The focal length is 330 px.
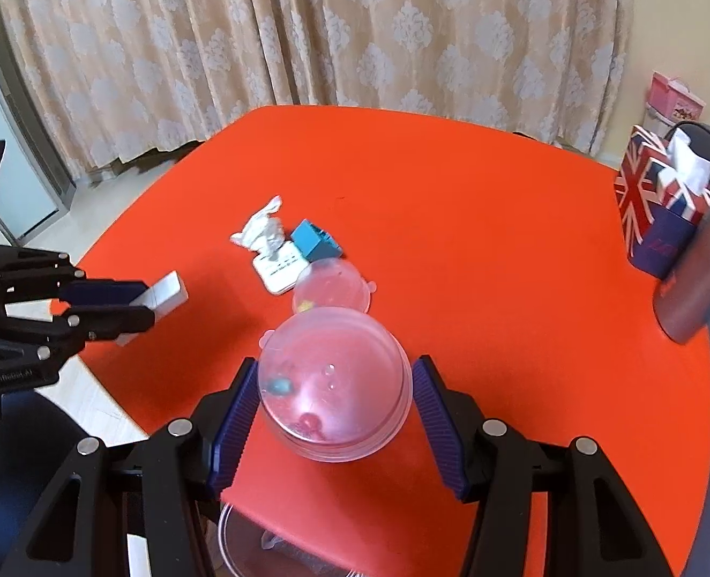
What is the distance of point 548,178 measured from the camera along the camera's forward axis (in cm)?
34.2

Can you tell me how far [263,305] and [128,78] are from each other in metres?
1.457

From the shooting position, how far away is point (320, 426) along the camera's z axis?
0.336ft

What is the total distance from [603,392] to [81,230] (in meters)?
1.973

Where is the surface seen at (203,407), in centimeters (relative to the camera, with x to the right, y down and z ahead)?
(-4.3, 3.5, 8.4)

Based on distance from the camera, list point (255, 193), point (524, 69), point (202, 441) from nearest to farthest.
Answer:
point (202, 441)
point (255, 193)
point (524, 69)

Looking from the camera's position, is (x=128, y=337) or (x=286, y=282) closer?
(x=128, y=337)

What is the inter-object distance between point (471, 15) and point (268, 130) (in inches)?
33.48

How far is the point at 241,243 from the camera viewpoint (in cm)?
30.5

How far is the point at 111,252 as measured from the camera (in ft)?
1.084

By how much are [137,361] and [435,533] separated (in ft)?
0.869

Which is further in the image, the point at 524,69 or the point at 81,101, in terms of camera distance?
the point at 81,101

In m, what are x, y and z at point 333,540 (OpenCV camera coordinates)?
(-0.010, 0.149, 0.153)

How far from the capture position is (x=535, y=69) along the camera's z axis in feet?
2.719

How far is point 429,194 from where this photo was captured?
13.12 inches

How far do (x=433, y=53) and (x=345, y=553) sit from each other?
121.5cm

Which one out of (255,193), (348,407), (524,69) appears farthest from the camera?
(524,69)

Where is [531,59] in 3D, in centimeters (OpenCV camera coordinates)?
(62.3, -77.6, 80.9)

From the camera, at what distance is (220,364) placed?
0.761 feet

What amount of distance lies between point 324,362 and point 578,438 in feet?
0.273

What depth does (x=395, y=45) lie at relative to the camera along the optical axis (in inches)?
34.29

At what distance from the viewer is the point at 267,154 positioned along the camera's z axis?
1.373 feet

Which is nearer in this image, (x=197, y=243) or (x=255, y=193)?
(x=197, y=243)
